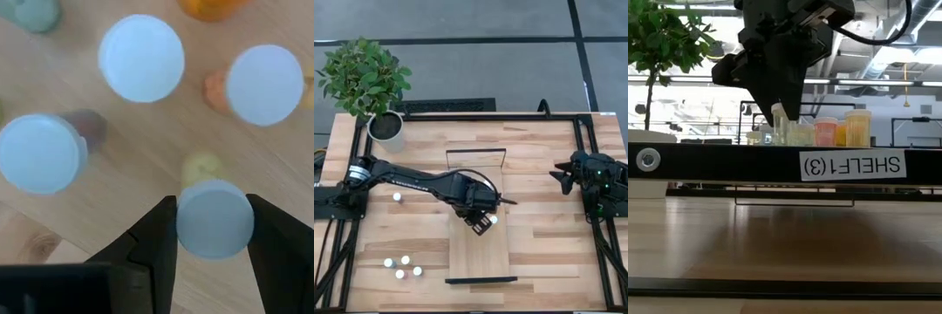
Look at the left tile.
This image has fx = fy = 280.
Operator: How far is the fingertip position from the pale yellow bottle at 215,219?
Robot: roughly 2.0 cm
